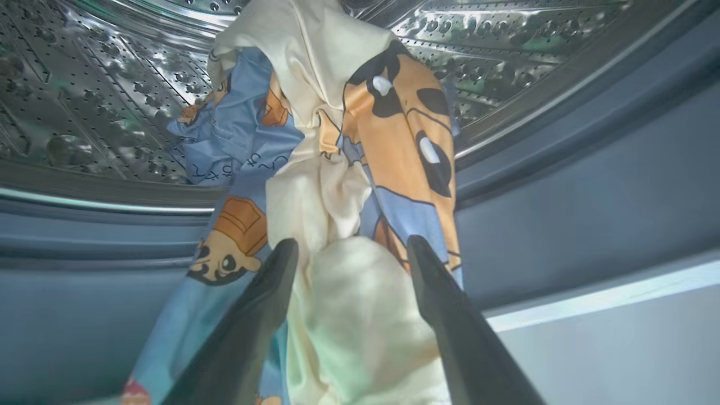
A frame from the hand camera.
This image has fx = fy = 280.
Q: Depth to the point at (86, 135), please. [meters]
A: Approximately 0.226 meters
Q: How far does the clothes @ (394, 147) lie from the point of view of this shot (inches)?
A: Approximately 6.0 inches
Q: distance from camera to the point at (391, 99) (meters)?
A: Approximately 0.163 meters
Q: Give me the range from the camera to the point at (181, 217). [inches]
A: Approximately 6.2 inches
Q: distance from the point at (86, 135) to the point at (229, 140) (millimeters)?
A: Approximately 142 millimeters
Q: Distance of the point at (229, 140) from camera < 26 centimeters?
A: Yes
